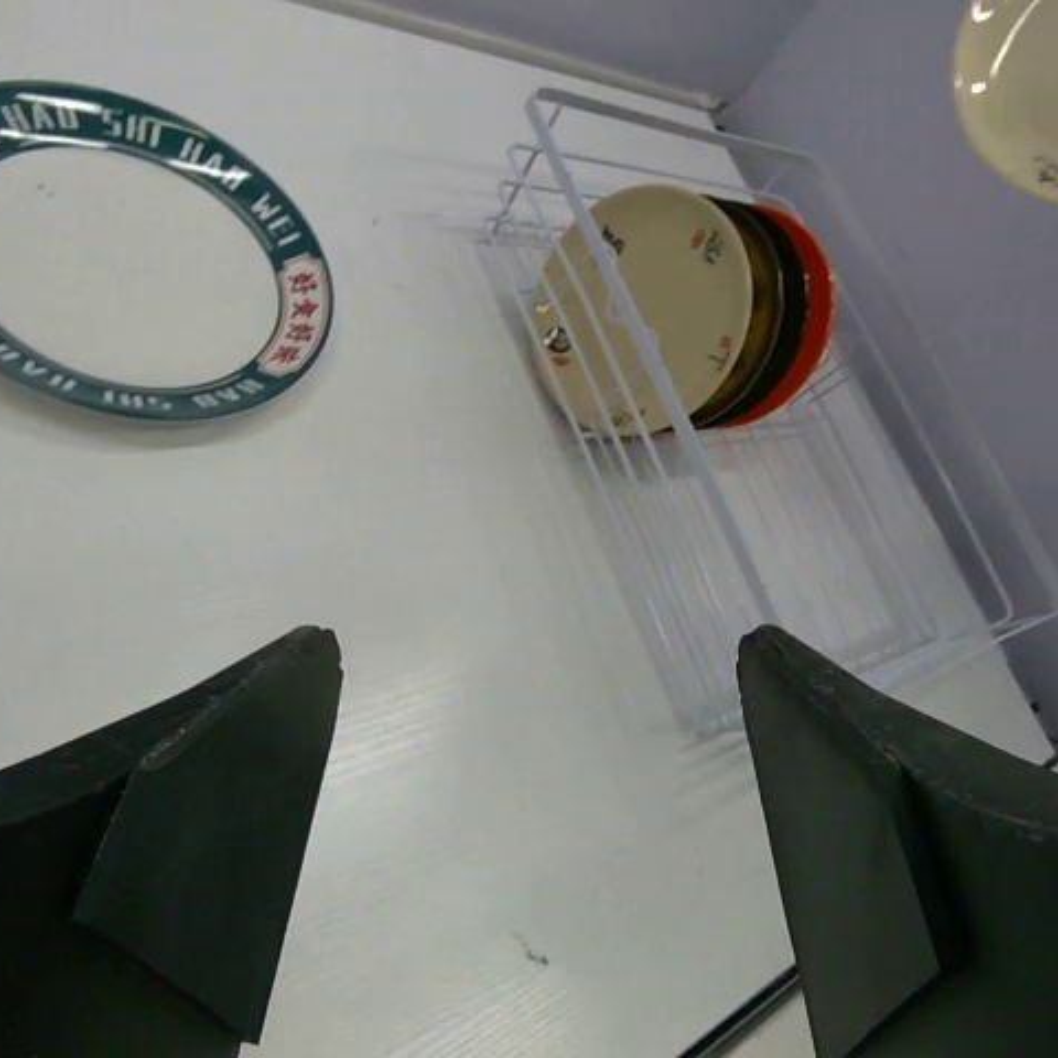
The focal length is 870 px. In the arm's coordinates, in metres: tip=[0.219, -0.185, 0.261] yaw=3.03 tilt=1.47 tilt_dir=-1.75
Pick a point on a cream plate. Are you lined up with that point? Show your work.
Cream plate: pixel (677, 243)
Where the gripper would land, going straight down: (208, 883)
Error right in the picture ≈ 0.170 m
Error up in the picture ≈ 0.358 m
Picture right, in the arm's axes = (cos(yaw), sin(yaw)) = (cos(3.03), sin(3.03)) = (-0.994, 0.111)
Picture up, in the arm's axes = (-sin(yaw), cos(yaw)) = (-0.111, -0.994)
Move = error right × picture right + error up × picture up = 0.170 × (-0.994, 0.111) + 0.358 × (-0.111, -0.994) = (-0.209, -0.337) m
Target = tip + move = (0.219, -0.185) + (-0.209, -0.337) = (0.010, -0.522) m
Length of the move = √((-0.209)² + (-0.337)²) = 0.397 m
Lined up (within 0.02 m)? 0.397 ≥ 0.02, so no
